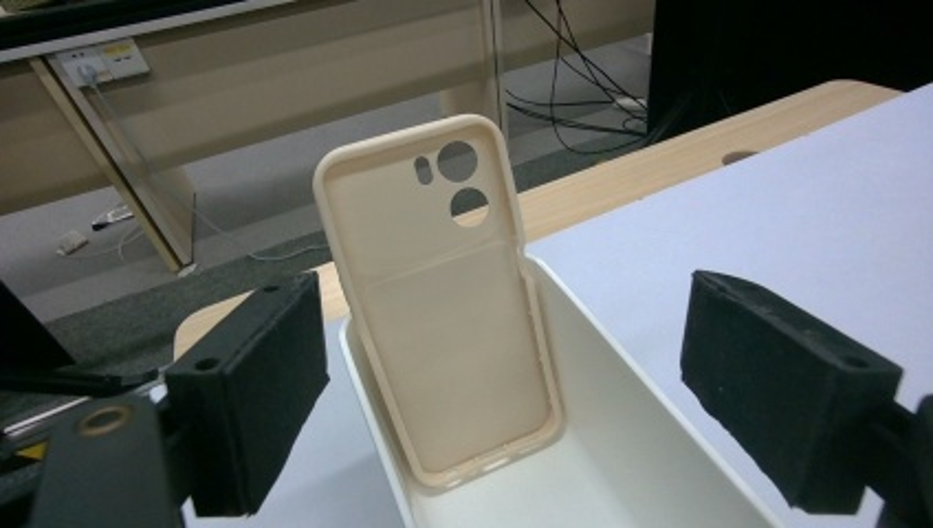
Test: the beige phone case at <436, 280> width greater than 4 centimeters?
Yes.
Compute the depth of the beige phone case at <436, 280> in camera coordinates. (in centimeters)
21.7 centimeters.
